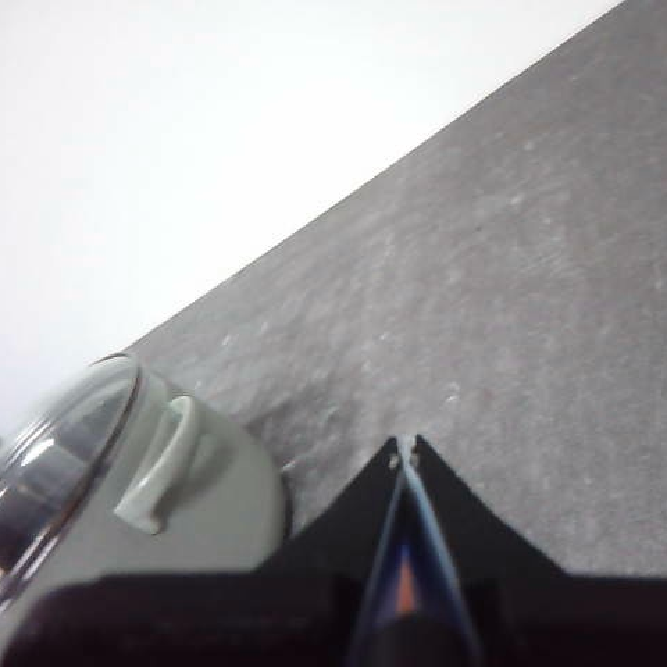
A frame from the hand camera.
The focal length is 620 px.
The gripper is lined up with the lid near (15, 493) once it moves 0.272 m left and 0.193 m down.
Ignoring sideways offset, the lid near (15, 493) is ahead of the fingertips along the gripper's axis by 0.254 m.
